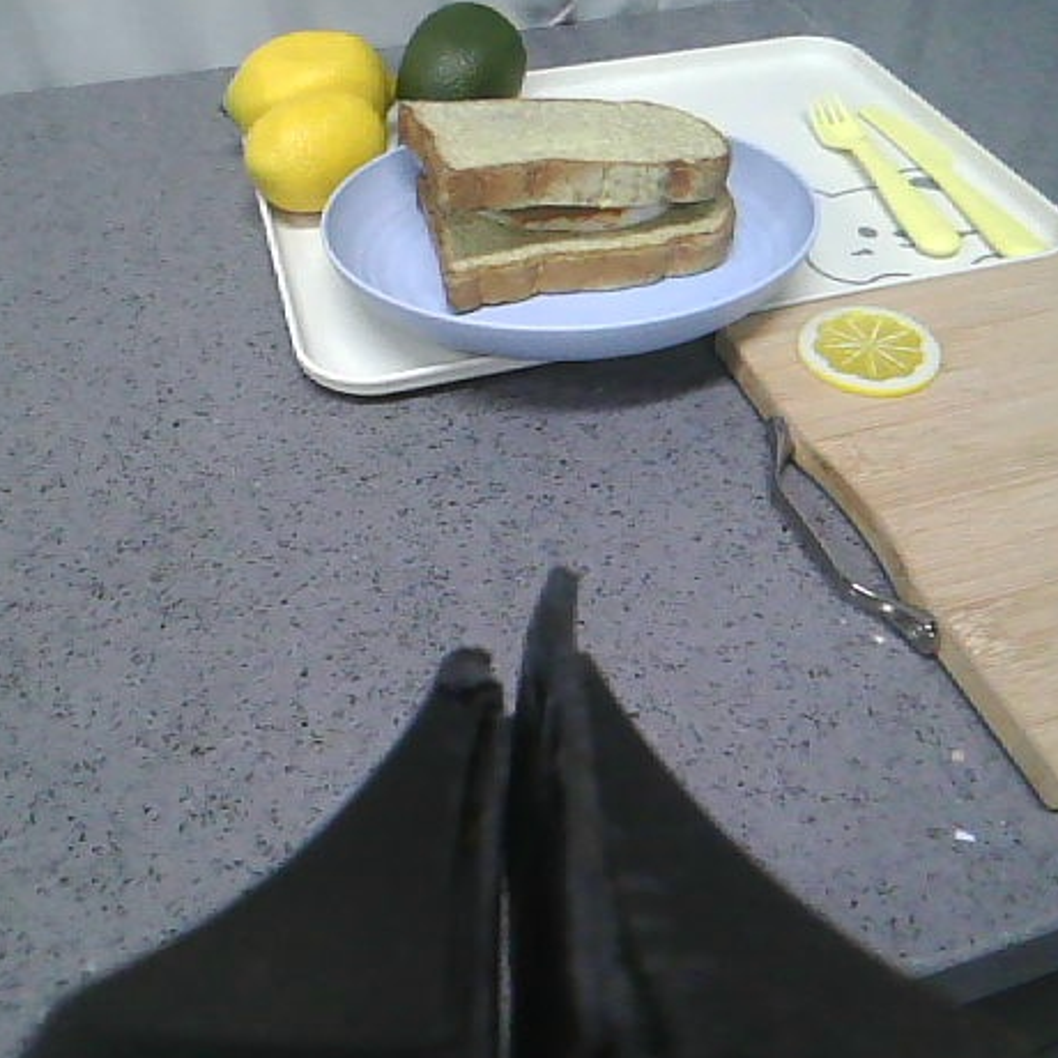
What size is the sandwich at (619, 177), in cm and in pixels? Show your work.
Real size ≈ 14.3 cm
Edges: (422, 208), (729, 161)
Size in the image = √((729 − 422)² + (208 − 161)²) = 311 px
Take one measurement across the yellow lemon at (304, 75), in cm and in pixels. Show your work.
Real size ≈ 8.3 cm
Edges: (228, 86), (385, 65)
Size in the image = √((385 − 228)² + (86 − 65)²) = 158 px
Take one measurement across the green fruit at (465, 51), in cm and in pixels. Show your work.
Real size ≈ 6.5 cm
Edges: (405, 51), (525, 51)
Size in the image = 525 − 405 = 120 px
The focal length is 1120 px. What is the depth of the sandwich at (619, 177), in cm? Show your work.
Depth = focal length × real size / size in the image = 1120 × 14.3 / 311 = 51.5 cm
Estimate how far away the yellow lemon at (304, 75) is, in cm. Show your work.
Depth = focal length × real size / size in the image = 1120 × 8.3 / 158 = 58.8 cm
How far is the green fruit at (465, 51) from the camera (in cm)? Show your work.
Depth = focal length × real size / size in the image = 1120 × 6.5 / 120 = 60.7 cm
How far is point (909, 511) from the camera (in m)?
0.402
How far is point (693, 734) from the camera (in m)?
0.355
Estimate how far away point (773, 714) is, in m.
0.360
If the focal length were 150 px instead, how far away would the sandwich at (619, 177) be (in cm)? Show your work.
Depth = focal length × real size / size in the image = 150 × 14.3 / 311 = 6.9 cm
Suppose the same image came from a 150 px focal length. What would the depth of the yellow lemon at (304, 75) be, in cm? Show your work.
Depth = focal length × real size / size in the image = 150 × 8.3 / 158 = 7.9 cm
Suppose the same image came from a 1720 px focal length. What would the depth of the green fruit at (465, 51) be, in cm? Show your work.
Depth = focal length × real size / size in the image = 1720 × 6.5 / 120 = 93.2 cm
